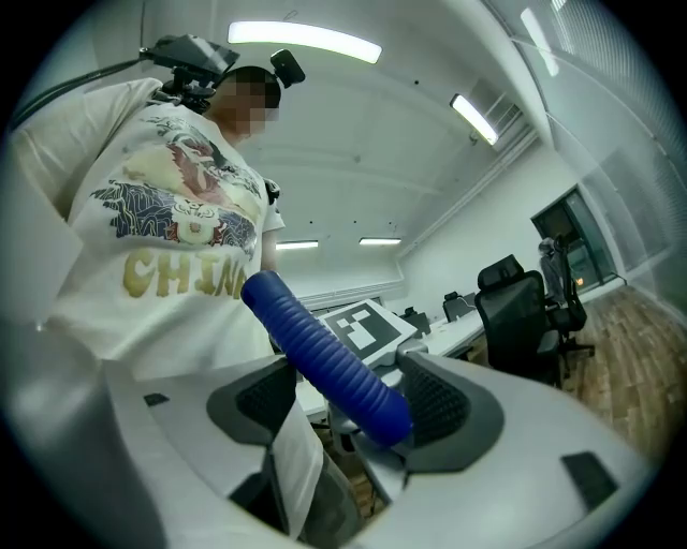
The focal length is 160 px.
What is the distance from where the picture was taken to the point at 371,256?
18.642 feet

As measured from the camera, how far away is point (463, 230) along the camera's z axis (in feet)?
11.856

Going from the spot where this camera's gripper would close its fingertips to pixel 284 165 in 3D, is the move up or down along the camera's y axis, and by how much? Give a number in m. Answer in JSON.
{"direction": "up", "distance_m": 1.919}

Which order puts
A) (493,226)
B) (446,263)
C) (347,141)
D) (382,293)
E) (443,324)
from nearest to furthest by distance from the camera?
(443,324) → (347,141) → (493,226) → (446,263) → (382,293)

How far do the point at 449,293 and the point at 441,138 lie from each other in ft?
12.684

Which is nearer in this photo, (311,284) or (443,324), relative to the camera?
(443,324)

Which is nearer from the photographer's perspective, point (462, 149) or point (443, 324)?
point (443, 324)

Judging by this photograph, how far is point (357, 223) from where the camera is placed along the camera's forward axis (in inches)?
170.37

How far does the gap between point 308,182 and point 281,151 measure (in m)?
0.797

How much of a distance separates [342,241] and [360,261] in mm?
957

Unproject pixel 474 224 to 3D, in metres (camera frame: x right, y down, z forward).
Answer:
(3.220, -1.213, 3.298)

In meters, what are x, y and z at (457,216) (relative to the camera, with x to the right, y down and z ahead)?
(3.012, -1.540, 3.694)

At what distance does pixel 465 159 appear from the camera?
2758mm

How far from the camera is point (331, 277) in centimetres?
498.4

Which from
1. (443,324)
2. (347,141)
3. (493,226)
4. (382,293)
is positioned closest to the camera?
(443,324)

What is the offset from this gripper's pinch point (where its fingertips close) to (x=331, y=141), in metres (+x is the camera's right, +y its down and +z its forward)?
(-0.235, -2.232, 2.101)

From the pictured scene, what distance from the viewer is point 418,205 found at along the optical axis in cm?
406.7

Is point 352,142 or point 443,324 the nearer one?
point 443,324

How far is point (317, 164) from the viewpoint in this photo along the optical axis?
2.538m

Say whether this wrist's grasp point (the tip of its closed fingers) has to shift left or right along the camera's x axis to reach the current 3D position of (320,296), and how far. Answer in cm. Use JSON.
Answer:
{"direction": "left", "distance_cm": 74.8}

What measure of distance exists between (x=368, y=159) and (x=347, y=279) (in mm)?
3442

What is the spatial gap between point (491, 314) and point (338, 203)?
11.291ft

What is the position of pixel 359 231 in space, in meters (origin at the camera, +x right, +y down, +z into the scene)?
(0.390, -1.246, 4.655)

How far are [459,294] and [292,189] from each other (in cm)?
483.0

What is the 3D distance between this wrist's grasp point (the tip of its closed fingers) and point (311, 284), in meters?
4.730

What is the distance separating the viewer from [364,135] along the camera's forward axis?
2.222m

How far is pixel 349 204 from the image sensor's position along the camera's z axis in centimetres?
361.9
